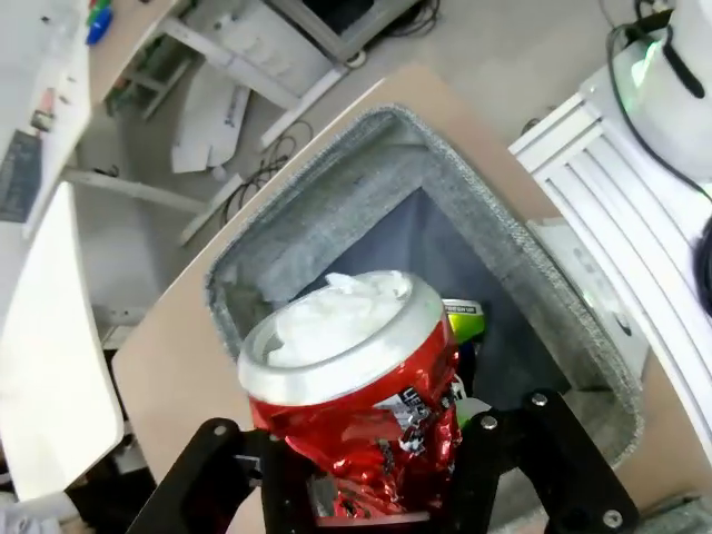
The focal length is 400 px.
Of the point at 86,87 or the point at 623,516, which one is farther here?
the point at 86,87

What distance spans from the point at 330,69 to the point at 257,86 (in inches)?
11.58

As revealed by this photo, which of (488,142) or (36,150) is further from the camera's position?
(36,150)

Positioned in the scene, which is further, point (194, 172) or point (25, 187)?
point (194, 172)

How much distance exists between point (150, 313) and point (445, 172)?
41.8 cm

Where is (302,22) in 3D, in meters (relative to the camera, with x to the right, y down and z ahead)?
(-0.182, -0.847, 1.177)

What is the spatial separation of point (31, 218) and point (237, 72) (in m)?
0.89

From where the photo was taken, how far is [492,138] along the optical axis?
1.017ft

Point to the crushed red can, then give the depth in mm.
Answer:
[357,406], 92 mm

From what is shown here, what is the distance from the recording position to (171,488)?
0.09 metres

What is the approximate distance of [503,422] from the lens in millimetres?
102

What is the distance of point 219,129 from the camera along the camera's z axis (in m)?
1.63

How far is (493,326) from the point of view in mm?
292

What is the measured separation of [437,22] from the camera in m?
1.21

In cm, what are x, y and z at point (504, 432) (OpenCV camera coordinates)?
(4.0, 4.3, 9.9)

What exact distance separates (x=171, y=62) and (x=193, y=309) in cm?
210.9

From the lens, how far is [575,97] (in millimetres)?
400

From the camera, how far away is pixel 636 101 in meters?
0.34
